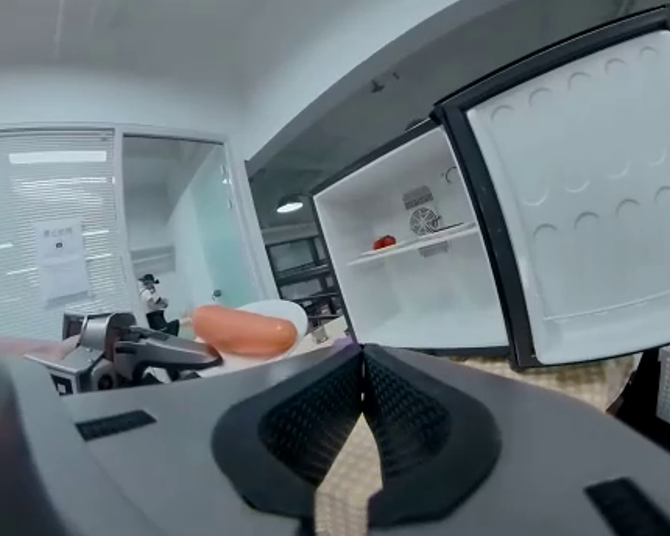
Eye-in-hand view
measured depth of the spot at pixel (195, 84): 163.2 centimeters.
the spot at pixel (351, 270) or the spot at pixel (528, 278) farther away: The spot at pixel (351, 270).
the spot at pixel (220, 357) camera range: 22.9 centimeters.
